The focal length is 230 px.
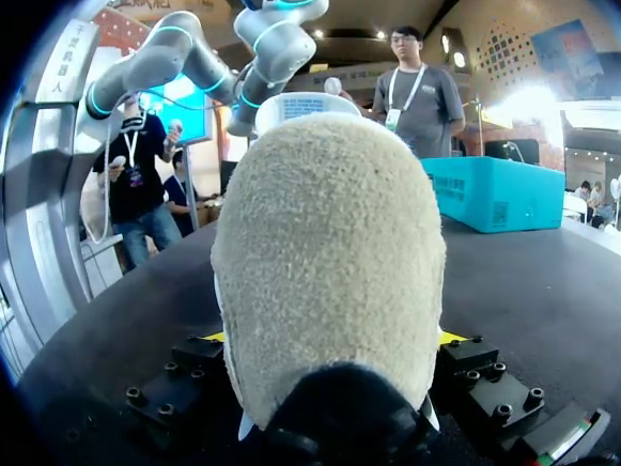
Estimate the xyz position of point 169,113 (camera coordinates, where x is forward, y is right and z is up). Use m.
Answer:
(1.227, -1.045, 0.864)

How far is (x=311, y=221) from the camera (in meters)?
0.046

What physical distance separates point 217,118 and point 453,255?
15.782 ft

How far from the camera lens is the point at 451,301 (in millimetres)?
165

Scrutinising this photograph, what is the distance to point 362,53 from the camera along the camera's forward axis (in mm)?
4907

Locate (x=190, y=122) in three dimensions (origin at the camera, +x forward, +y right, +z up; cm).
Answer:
(124.8, -83.5, 75.5)

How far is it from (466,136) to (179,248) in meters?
6.841

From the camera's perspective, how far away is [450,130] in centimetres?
95.5

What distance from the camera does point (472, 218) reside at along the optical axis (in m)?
0.353

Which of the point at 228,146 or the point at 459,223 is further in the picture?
the point at 228,146

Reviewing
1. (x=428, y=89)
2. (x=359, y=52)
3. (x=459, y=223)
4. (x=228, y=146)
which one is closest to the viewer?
(x=459, y=223)

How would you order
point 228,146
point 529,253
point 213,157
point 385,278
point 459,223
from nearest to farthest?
point 385,278, point 529,253, point 459,223, point 213,157, point 228,146

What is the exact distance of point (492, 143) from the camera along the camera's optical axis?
168.69 inches

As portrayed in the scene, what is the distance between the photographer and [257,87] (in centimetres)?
40.9

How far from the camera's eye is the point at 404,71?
938 millimetres

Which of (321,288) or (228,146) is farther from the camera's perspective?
(228,146)

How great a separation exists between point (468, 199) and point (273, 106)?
15.95 inches

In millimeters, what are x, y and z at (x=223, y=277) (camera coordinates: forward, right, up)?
(51, -21, -10)

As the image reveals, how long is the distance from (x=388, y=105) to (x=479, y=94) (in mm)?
5685

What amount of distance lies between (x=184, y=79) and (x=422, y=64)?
1.511m

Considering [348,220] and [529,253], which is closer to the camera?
[348,220]

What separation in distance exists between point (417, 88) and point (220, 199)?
1.806 m

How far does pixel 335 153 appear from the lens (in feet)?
0.150
